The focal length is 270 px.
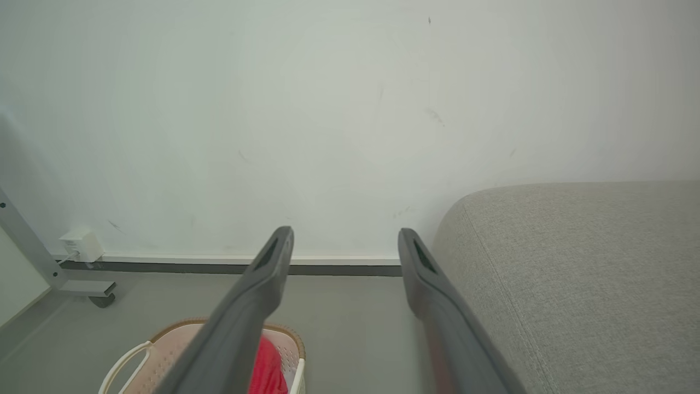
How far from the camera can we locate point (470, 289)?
1.073ft

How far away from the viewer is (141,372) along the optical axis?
1.425ft

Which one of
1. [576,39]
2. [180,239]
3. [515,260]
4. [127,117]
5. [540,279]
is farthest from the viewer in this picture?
[180,239]

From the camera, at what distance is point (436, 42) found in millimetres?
460

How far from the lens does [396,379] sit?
0.52 m

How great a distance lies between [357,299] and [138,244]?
0.69 metres

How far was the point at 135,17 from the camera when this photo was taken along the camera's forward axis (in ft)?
1.58

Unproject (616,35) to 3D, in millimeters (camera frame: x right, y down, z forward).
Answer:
(461, -311, 417)

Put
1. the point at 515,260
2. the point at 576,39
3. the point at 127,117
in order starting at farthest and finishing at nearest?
the point at 127,117 > the point at 576,39 > the point at 515,260

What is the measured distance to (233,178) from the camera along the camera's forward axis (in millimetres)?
647

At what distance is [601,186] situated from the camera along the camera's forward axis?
38.3 centimetres

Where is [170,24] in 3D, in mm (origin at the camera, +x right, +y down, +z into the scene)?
(-337, -365, 484)

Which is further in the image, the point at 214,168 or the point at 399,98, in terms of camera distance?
the point at 214,168

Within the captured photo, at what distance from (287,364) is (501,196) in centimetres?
47.6

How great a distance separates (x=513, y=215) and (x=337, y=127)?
0.37m

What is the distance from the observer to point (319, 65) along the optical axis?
500 mm

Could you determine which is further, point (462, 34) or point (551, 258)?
point (462, 34)

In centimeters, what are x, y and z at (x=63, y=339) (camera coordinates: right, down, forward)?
(-75.2, 32.6, 65.3)

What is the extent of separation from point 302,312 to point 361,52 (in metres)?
0.60

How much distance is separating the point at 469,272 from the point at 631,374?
0.18m

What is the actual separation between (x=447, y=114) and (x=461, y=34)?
133 mm

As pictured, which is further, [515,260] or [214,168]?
[214,168]

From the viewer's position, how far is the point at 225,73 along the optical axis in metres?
0.52
